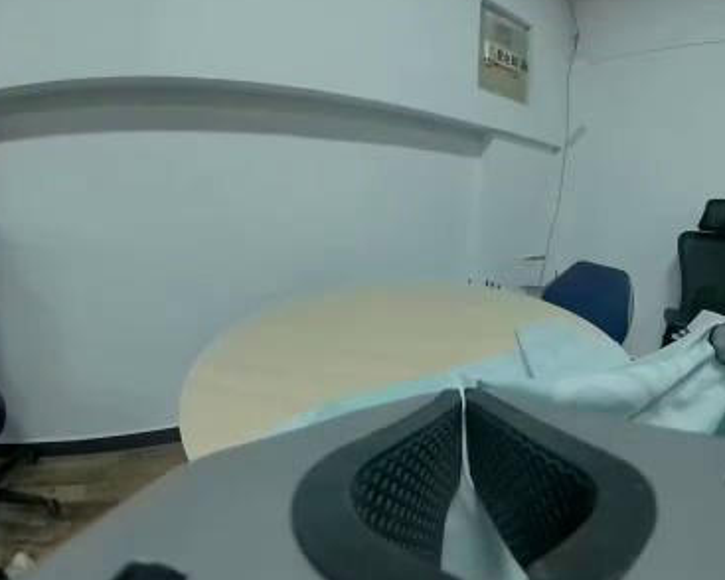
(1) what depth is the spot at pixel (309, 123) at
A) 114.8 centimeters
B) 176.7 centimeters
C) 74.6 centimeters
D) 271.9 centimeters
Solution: A
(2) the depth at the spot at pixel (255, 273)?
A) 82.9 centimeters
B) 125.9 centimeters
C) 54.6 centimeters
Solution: B
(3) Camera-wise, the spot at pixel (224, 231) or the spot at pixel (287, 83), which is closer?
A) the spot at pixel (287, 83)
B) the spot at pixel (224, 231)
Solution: A
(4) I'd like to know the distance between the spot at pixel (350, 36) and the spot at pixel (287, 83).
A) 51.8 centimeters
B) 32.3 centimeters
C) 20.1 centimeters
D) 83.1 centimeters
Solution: B
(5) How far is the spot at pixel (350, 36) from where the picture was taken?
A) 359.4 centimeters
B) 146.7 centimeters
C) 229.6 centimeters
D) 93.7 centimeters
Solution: D
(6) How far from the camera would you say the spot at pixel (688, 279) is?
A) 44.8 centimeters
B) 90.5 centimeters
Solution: B
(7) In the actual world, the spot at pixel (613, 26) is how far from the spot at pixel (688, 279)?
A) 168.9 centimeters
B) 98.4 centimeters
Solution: A
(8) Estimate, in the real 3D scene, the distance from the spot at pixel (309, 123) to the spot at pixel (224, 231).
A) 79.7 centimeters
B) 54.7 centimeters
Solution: B
